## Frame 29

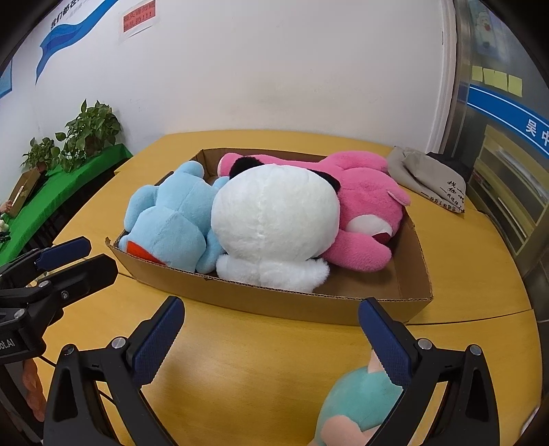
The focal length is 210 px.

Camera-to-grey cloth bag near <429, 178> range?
roughly 49.4 cm
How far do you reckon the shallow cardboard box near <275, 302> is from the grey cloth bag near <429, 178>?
roughly 59.9 cm
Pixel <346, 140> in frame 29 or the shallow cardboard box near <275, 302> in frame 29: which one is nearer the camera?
the shallow cardboard box near <275, 302> in frame 29
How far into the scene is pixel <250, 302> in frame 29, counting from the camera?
roughly 24.9 cm
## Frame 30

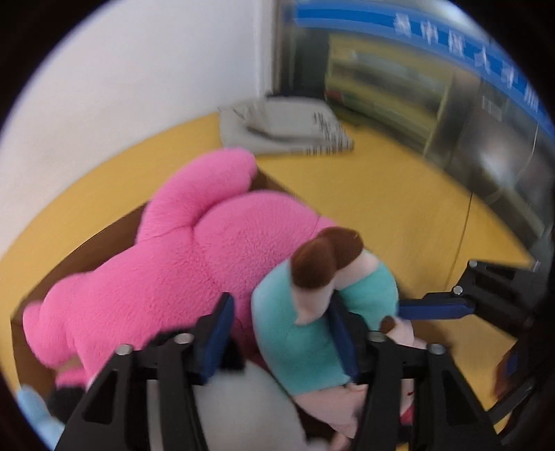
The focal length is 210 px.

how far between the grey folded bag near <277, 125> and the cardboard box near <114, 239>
roughly 40.4 cm
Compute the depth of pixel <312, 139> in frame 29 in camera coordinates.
roughly 75.8 cm
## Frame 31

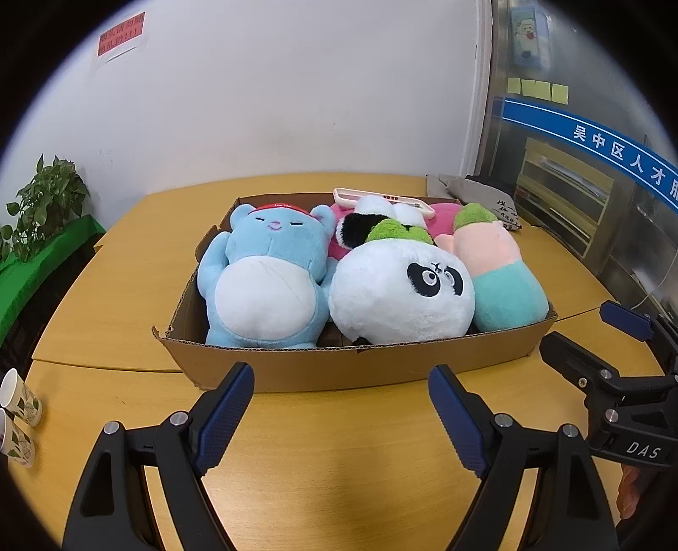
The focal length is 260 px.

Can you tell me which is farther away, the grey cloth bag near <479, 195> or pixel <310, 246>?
the grey cloth bag near <479, 195>
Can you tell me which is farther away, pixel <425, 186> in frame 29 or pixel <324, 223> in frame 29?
pixel <425, 186> in frame 29
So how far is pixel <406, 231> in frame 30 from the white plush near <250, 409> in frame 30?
roughly 34.7 cm
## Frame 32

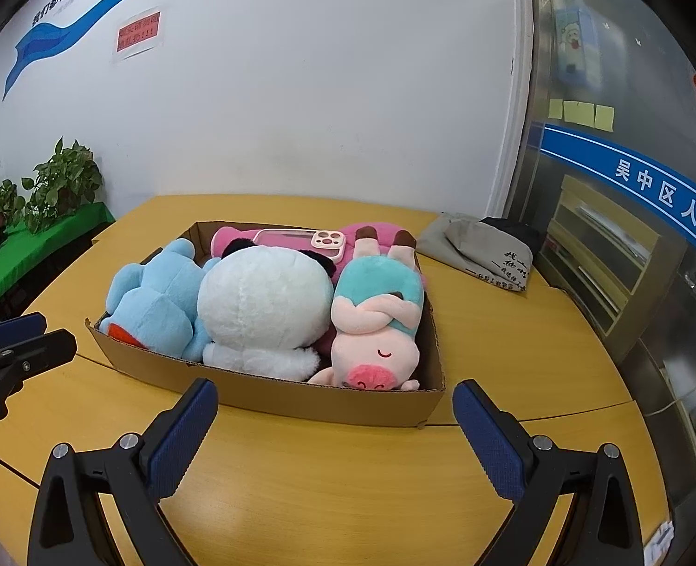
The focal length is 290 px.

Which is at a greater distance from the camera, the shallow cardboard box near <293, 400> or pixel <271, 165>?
pixel <271, 165>
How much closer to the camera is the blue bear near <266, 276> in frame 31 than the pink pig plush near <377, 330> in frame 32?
4.1 cm
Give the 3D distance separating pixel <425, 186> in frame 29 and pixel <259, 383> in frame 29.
roughly 65.0 cm
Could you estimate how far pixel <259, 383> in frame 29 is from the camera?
roughly 21.1 cm
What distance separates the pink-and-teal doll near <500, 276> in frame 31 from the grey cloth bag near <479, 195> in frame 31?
roughly 57.4 cm
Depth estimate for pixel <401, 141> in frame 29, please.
roughly 74.5 cm
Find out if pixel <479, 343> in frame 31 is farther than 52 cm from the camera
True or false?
false
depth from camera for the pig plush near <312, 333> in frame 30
roughly 9.2 cm
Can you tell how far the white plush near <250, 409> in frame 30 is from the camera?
roughly 7.0 cm
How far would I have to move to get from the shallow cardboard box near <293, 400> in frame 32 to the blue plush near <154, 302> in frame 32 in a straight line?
roughly 21.1 cm
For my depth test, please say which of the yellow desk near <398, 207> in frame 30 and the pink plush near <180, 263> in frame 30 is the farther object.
the yellow desk
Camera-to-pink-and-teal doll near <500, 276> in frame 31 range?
roughly 26.7 cm
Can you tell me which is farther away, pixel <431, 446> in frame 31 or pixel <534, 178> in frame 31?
pixel <534, 178> in frame 31
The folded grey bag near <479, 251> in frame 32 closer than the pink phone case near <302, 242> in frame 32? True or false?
false
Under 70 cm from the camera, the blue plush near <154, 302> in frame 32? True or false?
true
